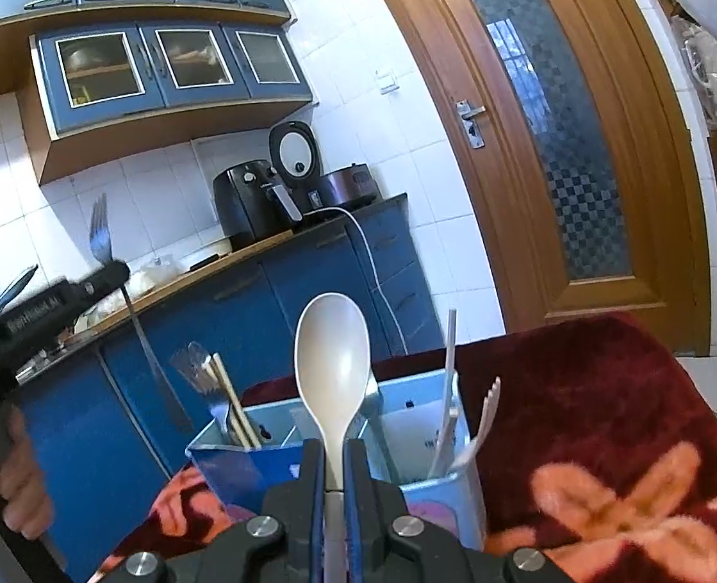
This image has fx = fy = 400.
The distance from the camera to the surface at 362,148 is 1.6 meters.
Checking the surface at 352,241 against the surface at 55,487, the farther from the camera turns out to be the surface at 352,241.
The range from the camera to the surface at 553,339 is 0.4 meters.
From the viewpoint of this photo, the surface at 247,227 is 1.2 meters away.
Given the surface at 428,464 and the surface at 366,244, the farther one from the lens is the surface at 366,244.
